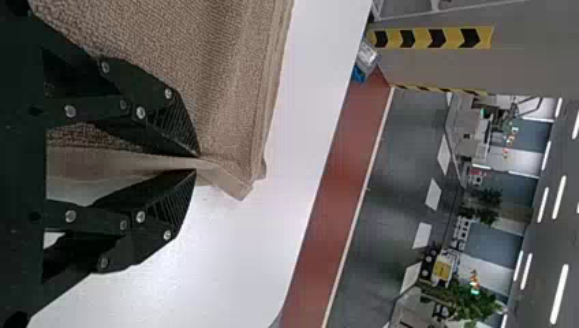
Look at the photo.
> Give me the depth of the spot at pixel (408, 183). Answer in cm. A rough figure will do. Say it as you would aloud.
four hundred forty-three centimetres
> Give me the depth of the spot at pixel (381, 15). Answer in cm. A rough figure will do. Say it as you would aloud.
two hundred thirteen centimetres
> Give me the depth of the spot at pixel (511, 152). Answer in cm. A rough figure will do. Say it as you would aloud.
one thousand ninety-seven centimetres
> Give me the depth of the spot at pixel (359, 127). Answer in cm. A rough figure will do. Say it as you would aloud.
two hundred forty-five centimetres
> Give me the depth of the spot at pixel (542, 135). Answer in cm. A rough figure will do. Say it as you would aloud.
one thousand forty-four centimetres
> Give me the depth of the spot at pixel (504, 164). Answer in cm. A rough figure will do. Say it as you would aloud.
one thousand one hundred sixteen centimetres
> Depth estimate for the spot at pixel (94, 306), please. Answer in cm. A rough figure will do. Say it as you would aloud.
seventeen centimetres
